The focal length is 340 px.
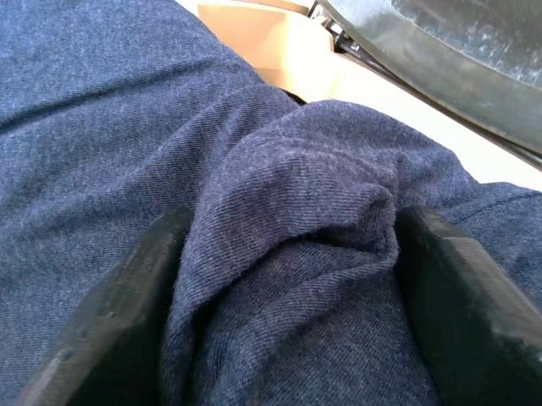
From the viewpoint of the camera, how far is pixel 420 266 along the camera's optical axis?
0.254 feet

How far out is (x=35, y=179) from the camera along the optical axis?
3.70 inches

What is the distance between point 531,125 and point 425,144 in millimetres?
268

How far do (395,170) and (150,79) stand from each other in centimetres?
8.0

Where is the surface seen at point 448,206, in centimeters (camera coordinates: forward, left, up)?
(10.3, -5.4, -0.3)

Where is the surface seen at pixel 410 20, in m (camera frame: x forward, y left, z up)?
(0.353, -0.145, 0.183)

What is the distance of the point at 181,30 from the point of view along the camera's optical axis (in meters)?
0.123

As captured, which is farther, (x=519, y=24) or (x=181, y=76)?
(x=519, y=24)

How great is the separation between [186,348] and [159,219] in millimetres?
36

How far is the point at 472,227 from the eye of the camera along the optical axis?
0.097 m

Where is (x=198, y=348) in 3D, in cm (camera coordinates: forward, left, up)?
(6.7, 1.4, -2.9)

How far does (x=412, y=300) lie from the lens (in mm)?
80

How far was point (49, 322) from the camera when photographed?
0.081m

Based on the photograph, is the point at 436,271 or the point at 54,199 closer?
the point at 436,271

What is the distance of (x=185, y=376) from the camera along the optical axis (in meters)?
0.066

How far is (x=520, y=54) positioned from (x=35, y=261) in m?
0.395

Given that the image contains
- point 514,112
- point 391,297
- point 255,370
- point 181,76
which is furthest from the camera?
point 514,112

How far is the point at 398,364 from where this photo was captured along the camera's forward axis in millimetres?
70

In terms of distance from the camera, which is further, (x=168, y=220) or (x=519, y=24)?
(x=519, y=24)

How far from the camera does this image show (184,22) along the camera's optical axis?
0.127 meters

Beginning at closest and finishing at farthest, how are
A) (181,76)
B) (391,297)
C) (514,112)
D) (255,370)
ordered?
(255,370)
(391,297)
(181,76)
(514,112)

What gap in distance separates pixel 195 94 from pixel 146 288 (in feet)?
0.217

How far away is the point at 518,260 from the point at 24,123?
0.471 feet
